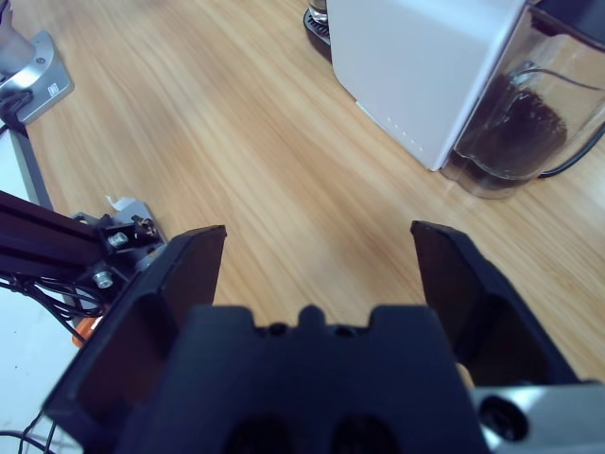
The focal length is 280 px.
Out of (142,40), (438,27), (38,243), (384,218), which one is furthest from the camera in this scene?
(142,40)

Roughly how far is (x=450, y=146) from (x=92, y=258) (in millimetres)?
340

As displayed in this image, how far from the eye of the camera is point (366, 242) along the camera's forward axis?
28.1 cm

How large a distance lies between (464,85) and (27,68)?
0.590 m

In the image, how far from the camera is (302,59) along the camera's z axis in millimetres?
360

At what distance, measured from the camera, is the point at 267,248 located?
294 millimetres

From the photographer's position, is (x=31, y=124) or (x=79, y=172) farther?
(x=31, y=124)

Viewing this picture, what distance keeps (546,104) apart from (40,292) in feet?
1.326

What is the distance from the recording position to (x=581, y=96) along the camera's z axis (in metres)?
0.147

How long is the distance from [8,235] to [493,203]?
399mm

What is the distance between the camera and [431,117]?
23.5 cm

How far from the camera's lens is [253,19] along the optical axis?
39.4 centimetres

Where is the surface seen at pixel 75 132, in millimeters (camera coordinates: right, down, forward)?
(-328, -150, 385)

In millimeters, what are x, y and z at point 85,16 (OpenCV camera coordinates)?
(-387, -386, 461)

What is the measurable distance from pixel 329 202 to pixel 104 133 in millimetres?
325

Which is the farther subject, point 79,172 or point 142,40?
point 142,40

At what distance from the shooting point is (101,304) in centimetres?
27.0

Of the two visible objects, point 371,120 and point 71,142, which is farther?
point 71,142

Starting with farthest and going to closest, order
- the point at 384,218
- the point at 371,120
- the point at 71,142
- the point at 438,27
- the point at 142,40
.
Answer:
the point at 142,40 > the point at 71,142 > the point at 371,120 > the point at 384,218 > the point at 438,27

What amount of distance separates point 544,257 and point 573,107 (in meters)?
0.146

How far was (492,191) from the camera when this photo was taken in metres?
0.260

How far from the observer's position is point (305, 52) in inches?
14.26

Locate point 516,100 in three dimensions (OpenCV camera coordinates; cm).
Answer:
(12.9, -8.8, 17.4)
